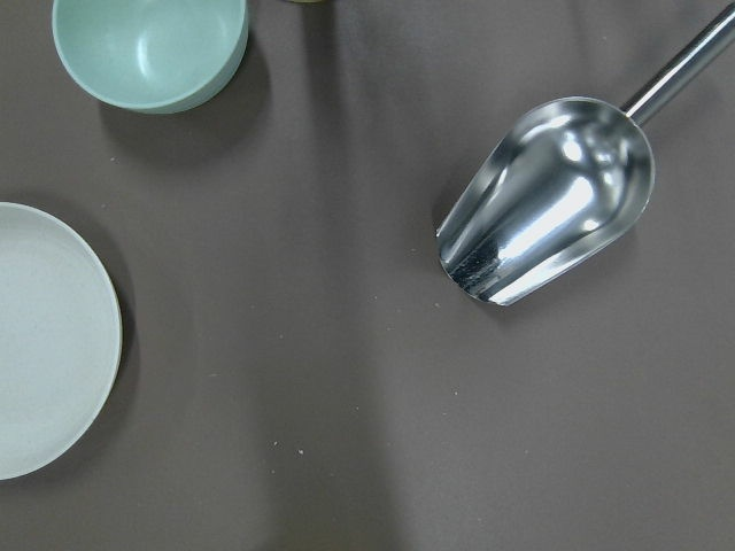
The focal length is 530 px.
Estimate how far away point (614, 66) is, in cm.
37.6
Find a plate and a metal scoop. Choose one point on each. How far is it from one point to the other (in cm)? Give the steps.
Plate: pixel (60, 309), depth ≈ 40.1 cm
Metal scoop: pixel (565, 184), depth ≈ 35.1 cm
Offset across the image ≈ 37.3 cm
Depth offset = 40.1 − 35.1 = 5.0 cm
Distance = √(offset across the image² + depth offset²) = √(37.3² + 5.0²) = 37.6 cm
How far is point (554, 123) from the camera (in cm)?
34.6
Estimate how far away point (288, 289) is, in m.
0.388
